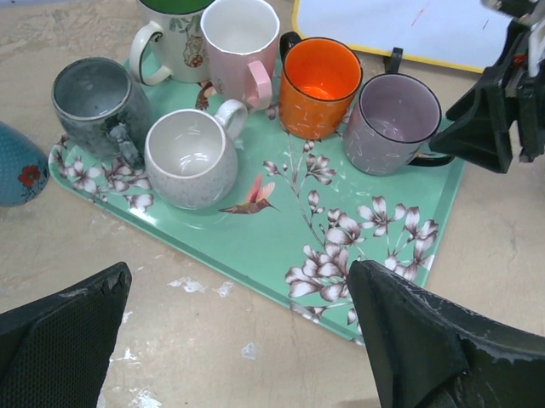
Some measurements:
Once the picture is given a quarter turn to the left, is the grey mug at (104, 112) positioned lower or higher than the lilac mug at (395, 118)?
lower
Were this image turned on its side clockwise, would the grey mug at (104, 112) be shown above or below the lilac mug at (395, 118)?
above
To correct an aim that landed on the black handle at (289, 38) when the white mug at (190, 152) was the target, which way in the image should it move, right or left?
left
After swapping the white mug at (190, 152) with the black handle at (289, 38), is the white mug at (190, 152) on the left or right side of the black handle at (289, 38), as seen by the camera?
right
